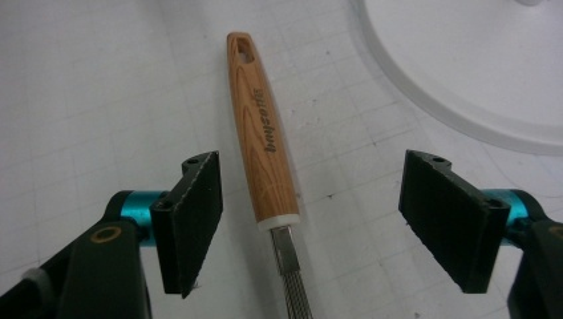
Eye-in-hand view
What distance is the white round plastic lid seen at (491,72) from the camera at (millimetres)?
167 millimeters.
